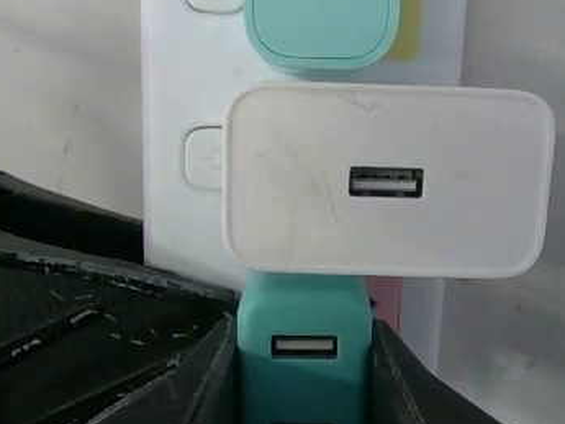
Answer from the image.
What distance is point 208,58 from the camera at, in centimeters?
Its depth is about 15.4 cm.
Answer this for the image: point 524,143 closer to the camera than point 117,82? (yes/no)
Yes.
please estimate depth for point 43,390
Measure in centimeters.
About 15.5 cm.
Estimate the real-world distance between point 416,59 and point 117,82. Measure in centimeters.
Straight line: 17.0 cm.
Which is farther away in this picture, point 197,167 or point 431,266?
Point 197,167 is the farther one.
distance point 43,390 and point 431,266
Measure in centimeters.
~10.3 cm
